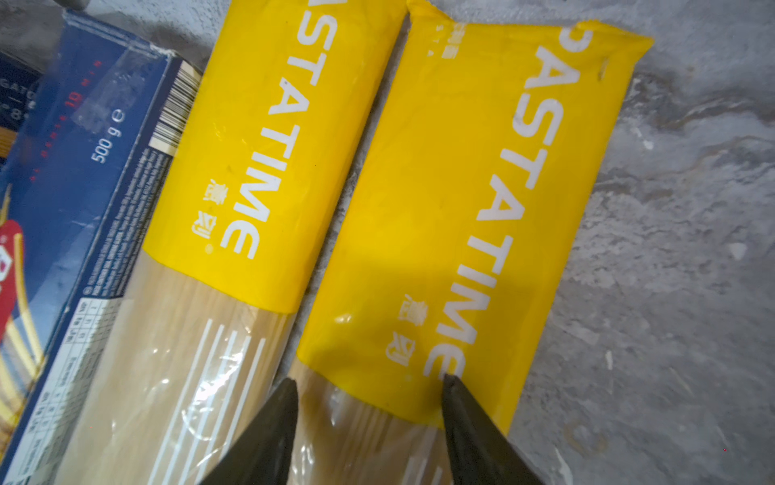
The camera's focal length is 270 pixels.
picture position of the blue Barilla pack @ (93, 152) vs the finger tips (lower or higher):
Higher.
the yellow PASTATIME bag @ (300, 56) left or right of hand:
Left.
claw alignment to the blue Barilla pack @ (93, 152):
Left 12.1 centimeters, up 6.7 centimeters.
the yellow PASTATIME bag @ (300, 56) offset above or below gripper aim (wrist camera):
Up 10.1 centimeters.
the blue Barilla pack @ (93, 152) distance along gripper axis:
5.6 centimeters.
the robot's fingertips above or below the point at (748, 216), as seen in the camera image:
Below.
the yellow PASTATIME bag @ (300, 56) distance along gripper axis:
6.7 centimeters.
